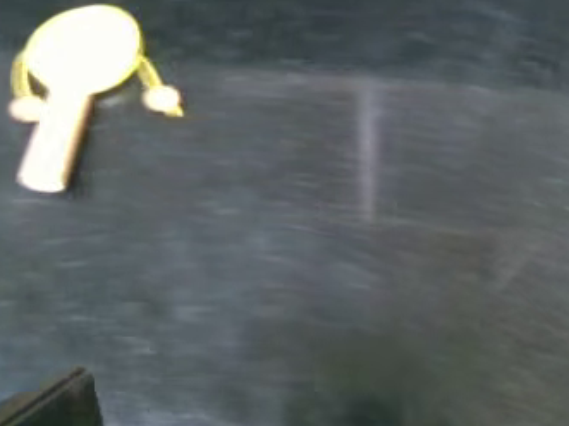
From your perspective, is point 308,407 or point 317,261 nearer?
point 308,407

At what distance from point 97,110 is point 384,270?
16.1 cm

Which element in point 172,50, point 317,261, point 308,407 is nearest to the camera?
point 308,407

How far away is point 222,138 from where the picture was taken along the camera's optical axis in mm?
276

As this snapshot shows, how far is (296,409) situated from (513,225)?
12.2 centimetres

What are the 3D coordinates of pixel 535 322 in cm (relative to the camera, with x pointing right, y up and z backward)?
(10.6, -4.6, -22.5)

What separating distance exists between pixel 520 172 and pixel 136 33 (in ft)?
0.668

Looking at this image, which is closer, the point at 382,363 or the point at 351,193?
the point at 382,363

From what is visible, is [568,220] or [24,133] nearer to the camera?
[568,220]

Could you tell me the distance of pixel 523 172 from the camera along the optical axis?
0.249 metres

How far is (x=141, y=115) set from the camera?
28.6cm

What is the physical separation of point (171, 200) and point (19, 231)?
0.069 metres

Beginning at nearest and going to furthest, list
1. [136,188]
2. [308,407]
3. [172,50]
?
[308,407] < [136,188] < [172,50]

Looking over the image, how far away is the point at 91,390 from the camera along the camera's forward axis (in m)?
0.101

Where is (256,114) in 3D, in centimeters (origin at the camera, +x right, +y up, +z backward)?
(-1.2, 4.8, -27.9)

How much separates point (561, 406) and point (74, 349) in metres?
0.201

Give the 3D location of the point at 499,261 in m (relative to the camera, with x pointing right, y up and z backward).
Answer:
(0.094, -0.022, -0.236)

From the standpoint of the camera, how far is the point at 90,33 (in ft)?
0.988

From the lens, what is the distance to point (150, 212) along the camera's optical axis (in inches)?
10.52

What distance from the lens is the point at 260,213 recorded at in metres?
0.260

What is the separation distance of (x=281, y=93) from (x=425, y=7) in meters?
0.090

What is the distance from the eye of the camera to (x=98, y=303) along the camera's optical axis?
25.5 cm

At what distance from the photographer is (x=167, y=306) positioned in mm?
250
